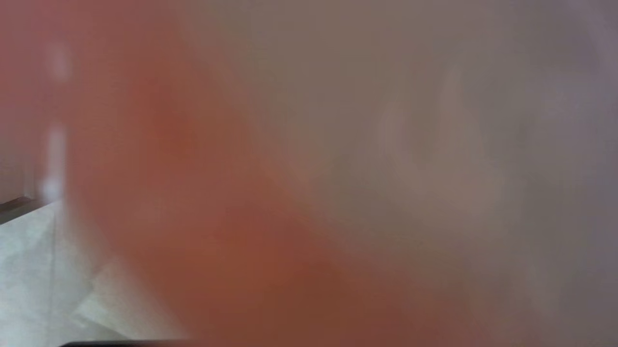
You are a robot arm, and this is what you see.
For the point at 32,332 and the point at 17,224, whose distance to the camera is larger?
point at 32,332

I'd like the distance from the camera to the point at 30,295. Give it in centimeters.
51.7

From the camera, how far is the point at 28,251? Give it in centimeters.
48.2

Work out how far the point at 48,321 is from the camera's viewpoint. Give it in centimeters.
53.2

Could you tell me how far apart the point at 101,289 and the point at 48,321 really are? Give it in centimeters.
15.2

